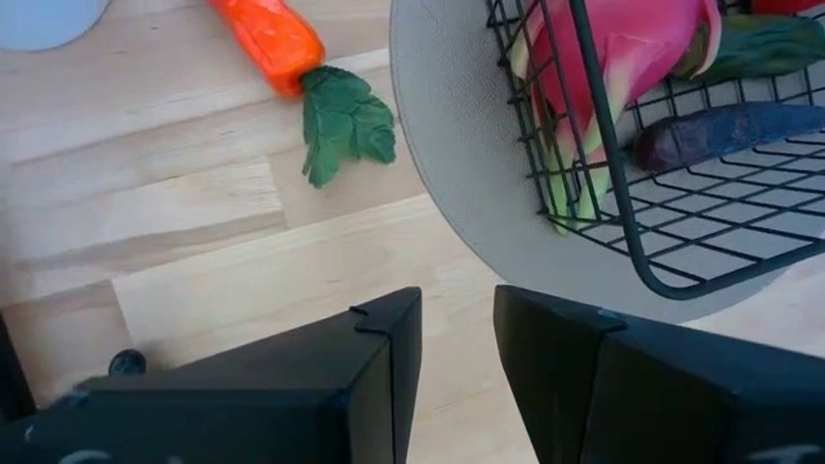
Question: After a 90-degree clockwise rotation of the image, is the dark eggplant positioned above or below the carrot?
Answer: Below.

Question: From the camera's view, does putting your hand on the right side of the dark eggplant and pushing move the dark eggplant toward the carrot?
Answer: Yes.

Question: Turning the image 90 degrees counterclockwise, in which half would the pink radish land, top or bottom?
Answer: Top.

